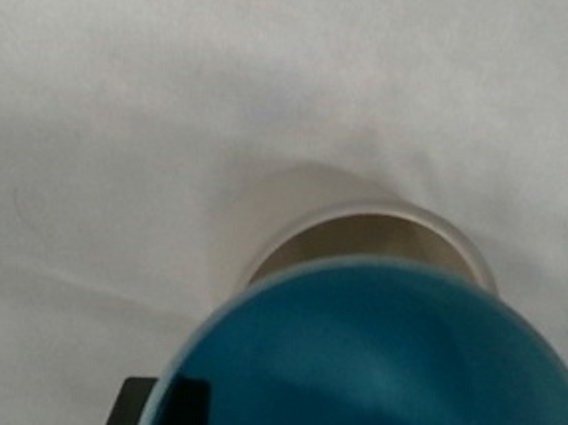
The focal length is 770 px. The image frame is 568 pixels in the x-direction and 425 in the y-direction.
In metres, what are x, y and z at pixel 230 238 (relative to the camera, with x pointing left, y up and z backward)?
(0.023, -0.011, -0.325)

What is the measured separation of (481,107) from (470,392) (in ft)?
0.605

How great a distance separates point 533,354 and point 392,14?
0.189 meters

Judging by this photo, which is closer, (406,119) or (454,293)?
(454,293)

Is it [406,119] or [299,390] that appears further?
[406,119]

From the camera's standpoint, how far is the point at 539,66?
331 millimetres

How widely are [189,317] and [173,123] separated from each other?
8.4cm

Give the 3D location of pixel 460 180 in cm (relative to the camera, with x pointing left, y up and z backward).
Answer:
(-7.5, 1.4, -33.8)

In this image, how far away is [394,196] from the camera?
334mm

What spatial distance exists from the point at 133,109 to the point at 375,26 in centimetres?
10.4

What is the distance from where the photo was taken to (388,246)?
0.326m

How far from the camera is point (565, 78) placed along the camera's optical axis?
0.335 metres

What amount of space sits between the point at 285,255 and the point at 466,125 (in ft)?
0.310

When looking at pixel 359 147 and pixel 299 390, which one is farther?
pixel 359 147

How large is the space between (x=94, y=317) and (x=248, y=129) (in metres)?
0.103

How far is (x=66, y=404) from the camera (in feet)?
1.086

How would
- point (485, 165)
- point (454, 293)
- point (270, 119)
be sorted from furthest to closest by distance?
1. point (485, 165)
2. point (270, 119)
3. point (454, 293)

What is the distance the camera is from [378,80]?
32.1 centimetres

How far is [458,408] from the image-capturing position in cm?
17.5

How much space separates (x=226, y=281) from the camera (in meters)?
0.326

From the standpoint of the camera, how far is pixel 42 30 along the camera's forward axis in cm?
29.1

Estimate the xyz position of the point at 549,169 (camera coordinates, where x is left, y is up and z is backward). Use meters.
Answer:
(-0.114, 0.019, -0.343)

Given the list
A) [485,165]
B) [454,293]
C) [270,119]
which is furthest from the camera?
[485,165]
